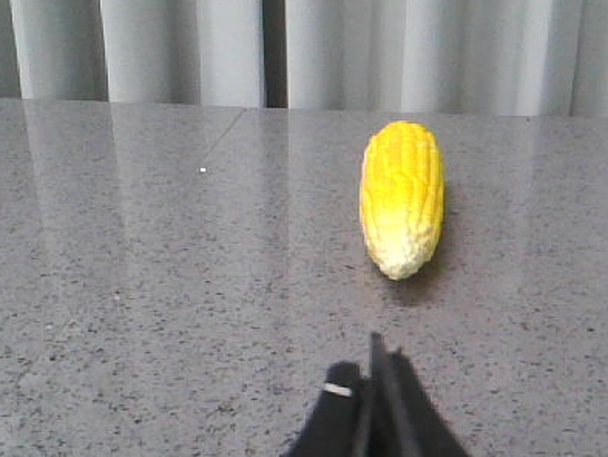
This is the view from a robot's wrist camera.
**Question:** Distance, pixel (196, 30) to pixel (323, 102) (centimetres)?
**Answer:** 14.4

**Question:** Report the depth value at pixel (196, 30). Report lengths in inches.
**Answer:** 29.9

